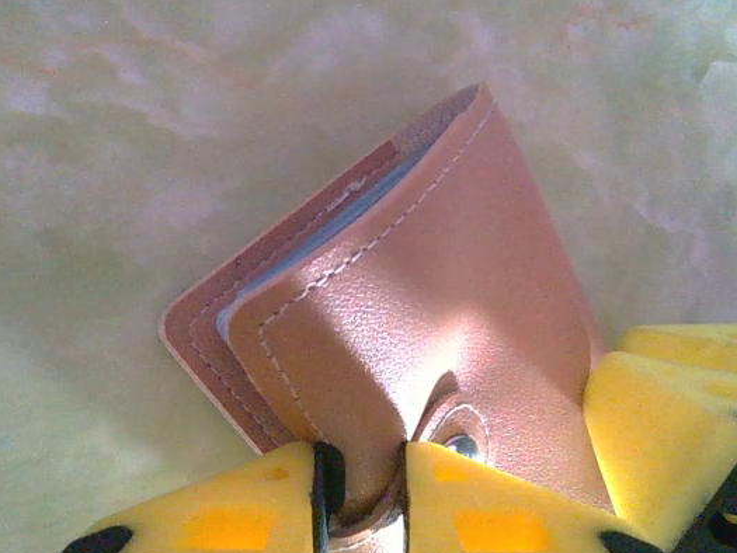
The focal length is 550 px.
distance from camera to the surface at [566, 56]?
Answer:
The surface at [566, 56] is at a depth of 14.0 cm.
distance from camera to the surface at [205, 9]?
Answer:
The surface at [205, 9] is at a depth of 9.6 cm.
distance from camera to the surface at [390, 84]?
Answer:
The surface at [390, 84] is at a depth of 11.5 cm.
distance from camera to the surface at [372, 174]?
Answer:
The surface at [372, 174] is at a depth of 10.9 cm.
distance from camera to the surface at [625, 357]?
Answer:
The surface at [625, 357] is at a depth of 12.1 cm.
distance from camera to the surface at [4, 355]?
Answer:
The surface at [4, 355] is at a depth of 8.3 cm.
